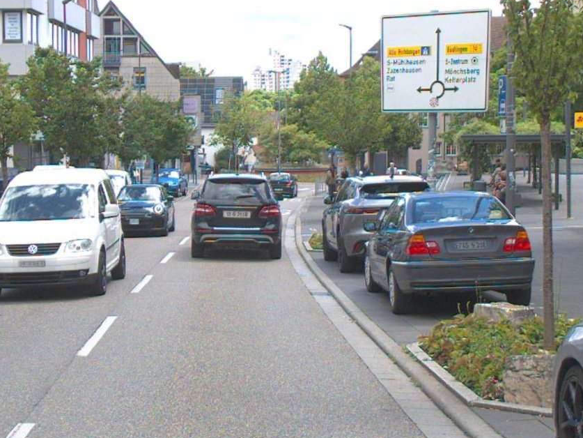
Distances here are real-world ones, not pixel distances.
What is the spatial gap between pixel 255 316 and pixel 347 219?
21.1 feet

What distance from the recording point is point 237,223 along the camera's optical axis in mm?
22733

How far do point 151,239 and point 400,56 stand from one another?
9063 millimetres

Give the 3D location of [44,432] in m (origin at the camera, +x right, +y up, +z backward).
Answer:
(-1.59, -1.31, -7.21)

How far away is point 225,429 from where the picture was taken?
7.44 metres

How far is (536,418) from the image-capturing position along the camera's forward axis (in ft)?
25.7

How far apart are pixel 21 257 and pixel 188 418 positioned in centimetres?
858

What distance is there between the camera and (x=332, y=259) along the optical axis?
2311cm

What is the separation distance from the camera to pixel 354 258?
19719 mm

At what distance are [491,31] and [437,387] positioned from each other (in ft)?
49.8

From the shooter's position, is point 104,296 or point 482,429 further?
point 104,296

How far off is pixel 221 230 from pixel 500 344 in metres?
13.3

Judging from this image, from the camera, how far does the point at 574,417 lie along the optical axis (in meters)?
6.29

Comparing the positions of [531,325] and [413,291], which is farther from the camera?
[413,291]

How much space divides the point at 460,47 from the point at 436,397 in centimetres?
1572

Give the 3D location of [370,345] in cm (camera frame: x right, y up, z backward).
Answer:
(80, -123, -1157)

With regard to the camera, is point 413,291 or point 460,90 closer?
point 413,291

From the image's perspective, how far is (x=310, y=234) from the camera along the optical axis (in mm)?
31802

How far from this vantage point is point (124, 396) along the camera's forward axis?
8544 millimetres

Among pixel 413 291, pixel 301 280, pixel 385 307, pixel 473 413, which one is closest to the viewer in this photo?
pixel 473 413

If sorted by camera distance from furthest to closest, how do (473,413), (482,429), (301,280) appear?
1. (301,280)
2. (473,413)
3. (482,429)

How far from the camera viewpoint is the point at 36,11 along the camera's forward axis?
64944 mm

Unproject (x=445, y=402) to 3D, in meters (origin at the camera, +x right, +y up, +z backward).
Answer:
(1.16, -1.32, -8.61)
